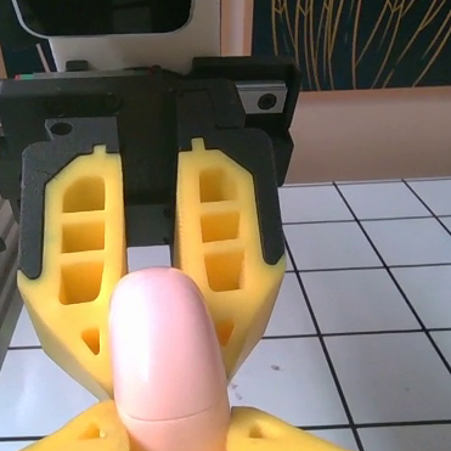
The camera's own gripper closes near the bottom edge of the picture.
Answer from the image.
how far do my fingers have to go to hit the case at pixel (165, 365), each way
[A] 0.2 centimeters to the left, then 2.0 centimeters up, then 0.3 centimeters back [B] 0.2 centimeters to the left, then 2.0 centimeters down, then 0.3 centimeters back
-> A
